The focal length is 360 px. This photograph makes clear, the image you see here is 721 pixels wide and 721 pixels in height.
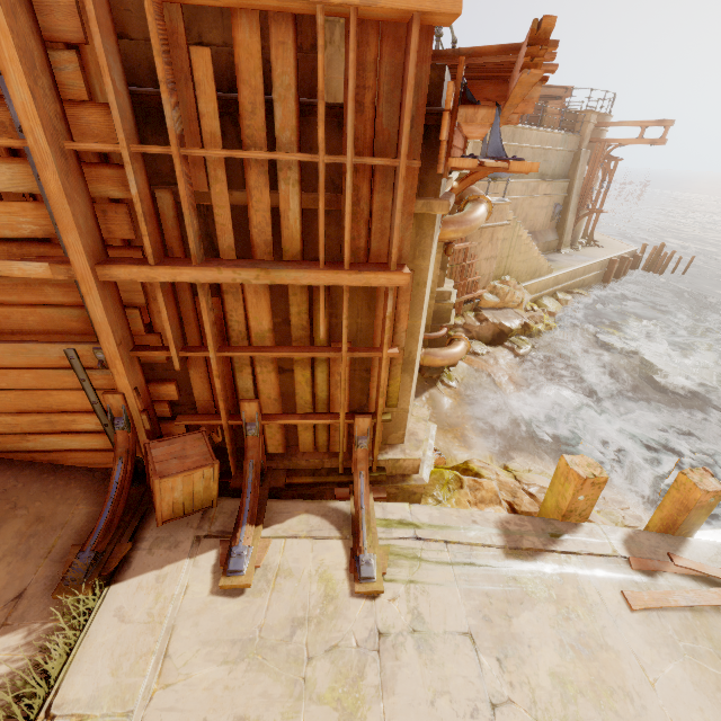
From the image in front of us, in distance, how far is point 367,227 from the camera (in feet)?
10.7

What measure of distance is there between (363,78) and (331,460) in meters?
3.83

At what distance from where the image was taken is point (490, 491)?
212 inches

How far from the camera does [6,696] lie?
2.31m

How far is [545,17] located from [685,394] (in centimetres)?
1450

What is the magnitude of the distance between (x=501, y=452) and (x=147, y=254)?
824 cm

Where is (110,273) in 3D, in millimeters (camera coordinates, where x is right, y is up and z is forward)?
(-2095, 733, 3027)

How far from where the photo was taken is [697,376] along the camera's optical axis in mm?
13164

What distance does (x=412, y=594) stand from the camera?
360 centimetres

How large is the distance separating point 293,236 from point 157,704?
3.74 meters

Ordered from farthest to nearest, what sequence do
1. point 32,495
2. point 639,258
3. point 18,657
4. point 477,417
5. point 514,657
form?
1. point 639,258
2. point 477,417
3. point 32,495
4. point 514,657
5. point 18,657

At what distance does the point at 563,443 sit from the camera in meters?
9.91

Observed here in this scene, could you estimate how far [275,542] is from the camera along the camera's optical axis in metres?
3.76

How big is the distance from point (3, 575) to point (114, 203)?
3277 millimetres

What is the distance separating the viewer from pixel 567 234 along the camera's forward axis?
834 inches

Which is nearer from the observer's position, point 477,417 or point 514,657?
point 514,657

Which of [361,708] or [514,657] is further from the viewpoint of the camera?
[514,657]

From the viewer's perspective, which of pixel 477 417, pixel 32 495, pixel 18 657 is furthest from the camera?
pixel 477 417

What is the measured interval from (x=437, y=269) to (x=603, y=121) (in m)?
18.8

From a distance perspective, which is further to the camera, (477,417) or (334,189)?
(477,417)

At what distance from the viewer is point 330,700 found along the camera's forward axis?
279 centimetres

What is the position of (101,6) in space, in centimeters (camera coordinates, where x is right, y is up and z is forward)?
(-168, 230, 234)

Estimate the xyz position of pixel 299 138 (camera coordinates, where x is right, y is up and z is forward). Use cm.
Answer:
(-49, 178, 289)
